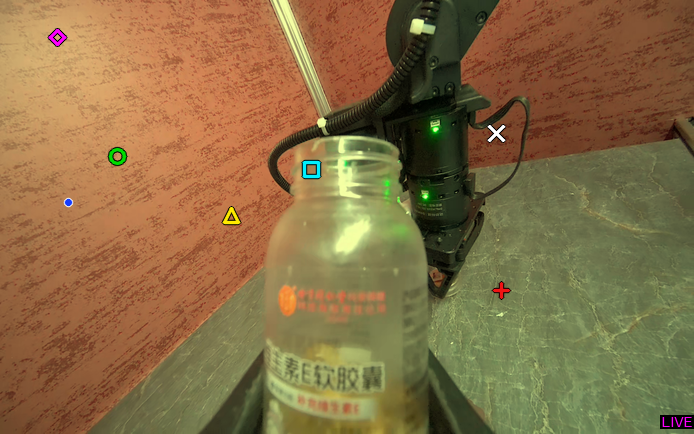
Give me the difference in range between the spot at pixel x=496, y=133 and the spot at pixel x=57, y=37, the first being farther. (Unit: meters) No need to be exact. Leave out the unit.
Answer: 0.19
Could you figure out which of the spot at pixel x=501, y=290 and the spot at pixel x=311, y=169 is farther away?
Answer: spot at pixel x=501, y=290
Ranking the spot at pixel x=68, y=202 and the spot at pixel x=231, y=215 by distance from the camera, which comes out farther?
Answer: spot at pixel x=231, y=215
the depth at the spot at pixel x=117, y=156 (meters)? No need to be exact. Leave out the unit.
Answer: 0.45
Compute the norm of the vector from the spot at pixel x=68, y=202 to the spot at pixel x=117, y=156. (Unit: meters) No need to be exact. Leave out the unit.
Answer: 0.10
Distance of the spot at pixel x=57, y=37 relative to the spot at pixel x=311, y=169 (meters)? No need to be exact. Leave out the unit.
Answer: 0.61
